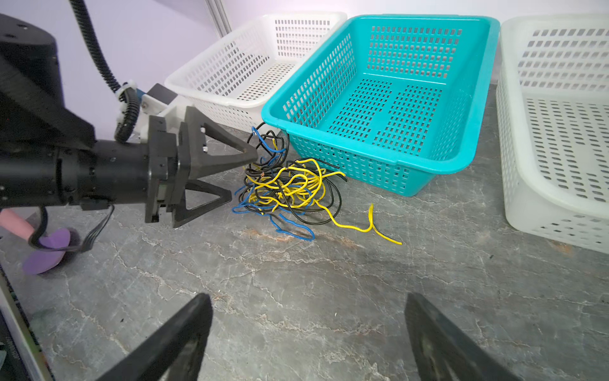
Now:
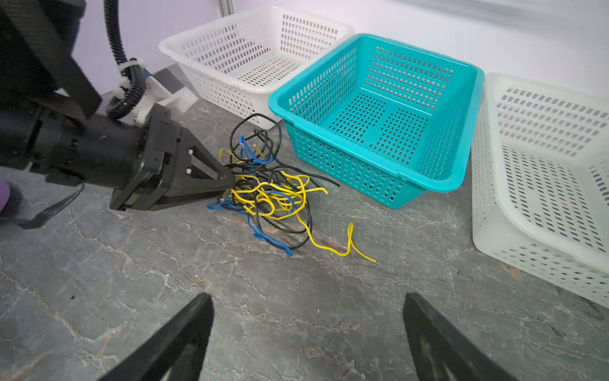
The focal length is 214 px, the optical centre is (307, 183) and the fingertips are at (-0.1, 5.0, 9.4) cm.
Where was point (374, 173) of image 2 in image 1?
[377, 165]
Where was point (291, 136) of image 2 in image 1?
[292, 142]
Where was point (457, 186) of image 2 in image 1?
[466, 164]
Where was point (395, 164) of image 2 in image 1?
[393, 153]
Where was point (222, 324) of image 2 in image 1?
[245, 335]
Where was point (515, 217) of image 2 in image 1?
[544, 189]
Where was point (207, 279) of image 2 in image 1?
[229, 292]
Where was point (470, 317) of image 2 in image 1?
[510, 306]
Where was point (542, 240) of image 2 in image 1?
[583, 211]
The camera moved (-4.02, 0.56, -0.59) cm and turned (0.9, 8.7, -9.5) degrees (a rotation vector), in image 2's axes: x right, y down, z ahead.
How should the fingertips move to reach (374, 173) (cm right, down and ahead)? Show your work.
Match in image 1: (377, 165)
Lens distortion: small
Without the rotation = (377, 165) rotated by (-0.9, -8.7, 9.5) degrees = (344, 178)
Parallax in x = 344 - 374 = -30 px
Pixels from centre = 344 - 307 = 37 px
Depth = (focal length × move right - pixels from centre × move ahead) / parallax = (214 × (-4.02) - 37 × (-0.59)) / (-30) = (-860.28 - (-21.83)) / (-30) = -838.45 / (-30) = 27.9 cm
Right of the camera ≈ 8.7 cm
Down from the camera ≈ -1.1 cm
Offset = (right, down, depth) - fingertips = (8.7, -1.1, 27.9) - (-0.1, 5.0, 9.4) = (8.8, -6.1, 18.5) cm
Would the fingertips close on that exact spot? no
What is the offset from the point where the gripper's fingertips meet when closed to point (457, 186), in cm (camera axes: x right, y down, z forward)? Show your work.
Match in image 1: (466, 164)
Lens distortion: small
Without the rotation = (466, 164) rotated by (-0.9, -8.7, 9.5) degrees = (421, 190)
Parallax in x = 421 - 457 = -36 px
Pixels from centre = 421 - 307 = 114 px
Depth = (focal length × move right - pixels from centre × move ahead) / parallax = (214 × (-4.02) - 114 × (-0.59)) / (-36) = (-860.28 - (-67.26)) / (-36) = -793.02 / (-36) = 22.0 cm
Right of the camera = (x - centre x) × depth / focal length = (457 - 307) × 22.0 / 214 = 15.4 cm
Down from the camera = (y - centre y) × depth / focal length = (186 - 183) × 22.0 / 214 = 0.3 cm
Offset = (right, down, depth) - fingertips = (15.4, 0.3, 22.0) - (-0.1, 5.0, 9.4) = (15.5, -4.7, 12.6) cm
Would the fingertips close on that exact spot? no
